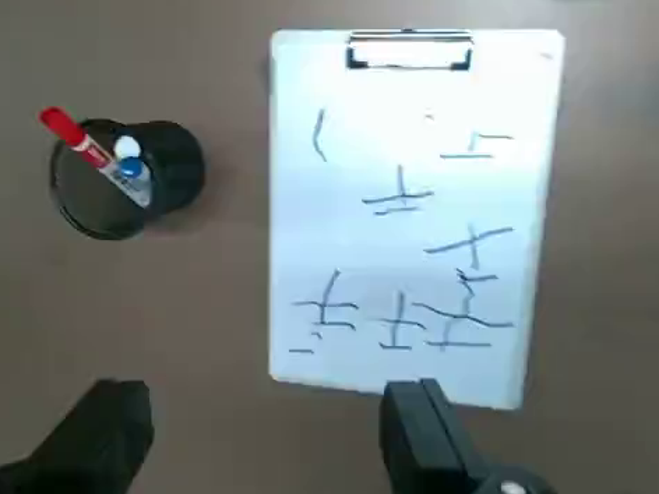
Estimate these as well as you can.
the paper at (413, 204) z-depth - 45 cm.
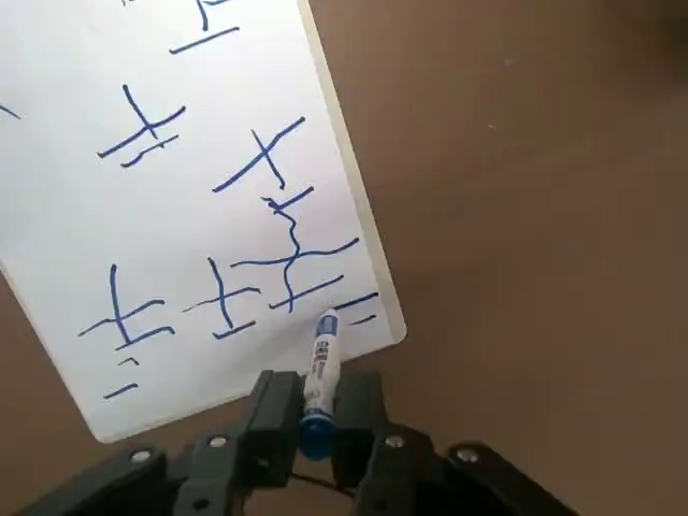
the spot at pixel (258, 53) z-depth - 24 cm.
